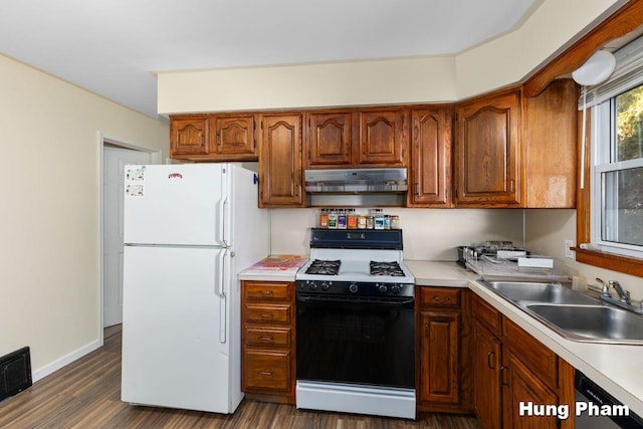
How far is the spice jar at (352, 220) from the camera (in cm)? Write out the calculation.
Endpoints: (352, 208), (352, 229)
True size ≈ 18.1 cm
Apparent size = 229 - 208 = 21 px
Focal length ≈ 280 px
Depth = focal length · true size / apparent size = 280 · 18.1 / 21 = 241.3 cm
